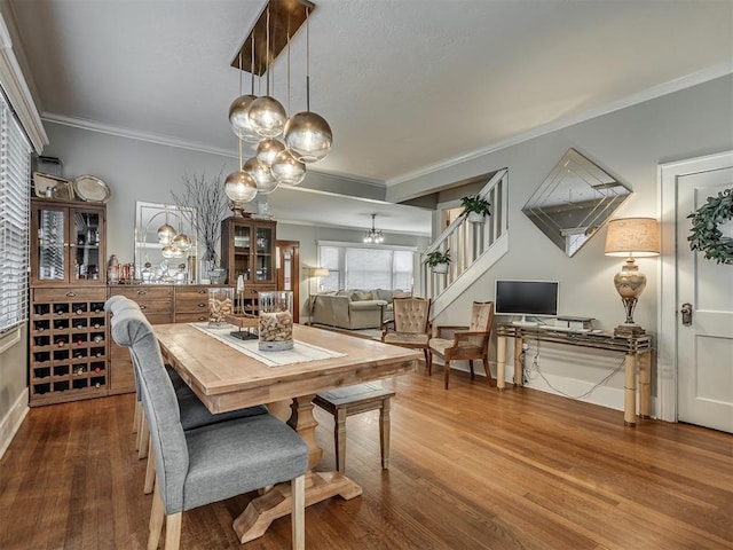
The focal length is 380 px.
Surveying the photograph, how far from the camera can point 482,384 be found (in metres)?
4.19

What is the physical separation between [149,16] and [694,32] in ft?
11.2

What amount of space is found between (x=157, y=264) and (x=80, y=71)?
192cm

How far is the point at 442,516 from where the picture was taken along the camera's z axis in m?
1.84

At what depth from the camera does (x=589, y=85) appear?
3090 mm

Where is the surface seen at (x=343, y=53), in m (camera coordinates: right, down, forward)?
(-0.16, -1.54, 2.66)

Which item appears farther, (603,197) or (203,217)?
(203,217)

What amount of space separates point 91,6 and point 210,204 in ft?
7.94

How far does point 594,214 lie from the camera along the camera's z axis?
3.61m

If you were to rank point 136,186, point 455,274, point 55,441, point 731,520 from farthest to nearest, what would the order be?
point 455,274 > point 136,186 > point 55,441 > point 731,520

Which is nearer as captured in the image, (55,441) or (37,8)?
(37,8)

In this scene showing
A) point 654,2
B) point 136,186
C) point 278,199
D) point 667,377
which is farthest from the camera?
point 278,199

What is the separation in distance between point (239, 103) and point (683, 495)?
10.5ft

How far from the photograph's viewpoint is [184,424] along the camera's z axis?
1.81 meters

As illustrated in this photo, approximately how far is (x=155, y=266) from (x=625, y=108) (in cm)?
486

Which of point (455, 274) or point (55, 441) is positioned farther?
point (455, 274)

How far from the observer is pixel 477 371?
4652mm

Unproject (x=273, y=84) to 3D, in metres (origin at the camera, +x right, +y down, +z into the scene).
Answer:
(-0.76, -1.55, 3.12)

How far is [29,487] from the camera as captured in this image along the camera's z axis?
81.3 inches

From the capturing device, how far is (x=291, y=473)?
150cm

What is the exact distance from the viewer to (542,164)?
4.03 meters

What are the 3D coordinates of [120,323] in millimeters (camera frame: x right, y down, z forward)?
(-810, 161, 1261)

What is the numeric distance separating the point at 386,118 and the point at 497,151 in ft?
5.04
